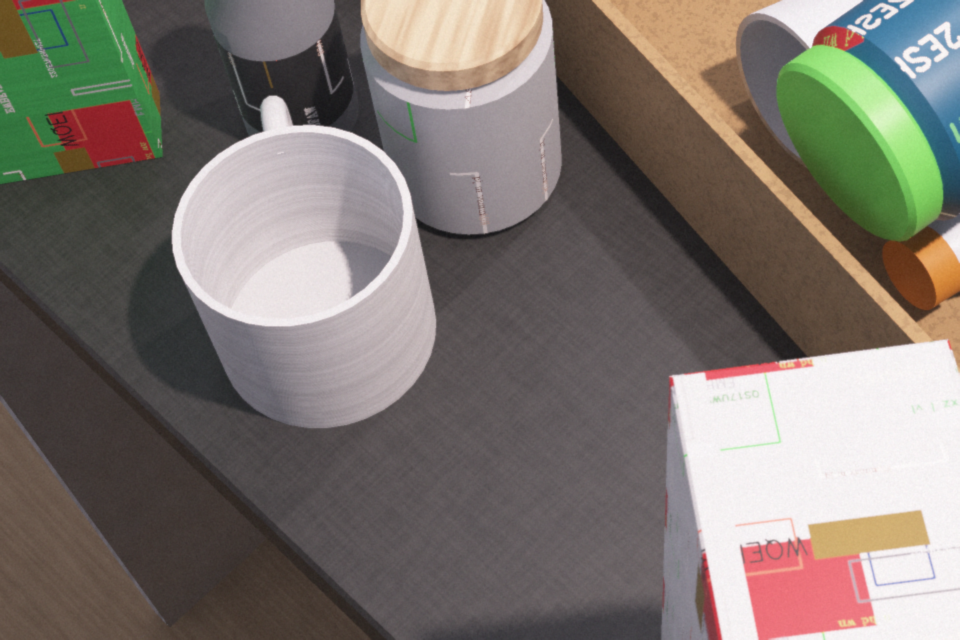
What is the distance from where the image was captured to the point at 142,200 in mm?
681

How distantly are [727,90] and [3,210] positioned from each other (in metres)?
0.314

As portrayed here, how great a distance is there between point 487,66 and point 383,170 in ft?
0.183

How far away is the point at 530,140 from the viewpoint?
2.014ft

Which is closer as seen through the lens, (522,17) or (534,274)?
(522,17)

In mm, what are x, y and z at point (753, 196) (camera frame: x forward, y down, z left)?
(581, -45, -100)

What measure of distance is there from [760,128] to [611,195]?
70 mm

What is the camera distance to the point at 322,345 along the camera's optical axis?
56.5 centimetres

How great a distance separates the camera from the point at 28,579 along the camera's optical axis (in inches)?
55.10

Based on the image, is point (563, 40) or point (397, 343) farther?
point (563, 40)

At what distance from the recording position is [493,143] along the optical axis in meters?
0.602

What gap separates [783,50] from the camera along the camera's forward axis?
66.0 cm

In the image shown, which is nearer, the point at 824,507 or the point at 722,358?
the point at 824,507

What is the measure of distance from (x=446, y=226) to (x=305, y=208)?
0.189 ft

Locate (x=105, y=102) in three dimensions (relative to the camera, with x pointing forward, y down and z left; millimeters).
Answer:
(657, -89, 154)

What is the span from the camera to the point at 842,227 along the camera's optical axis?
640 mm

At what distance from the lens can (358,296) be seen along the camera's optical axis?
55.5 cm
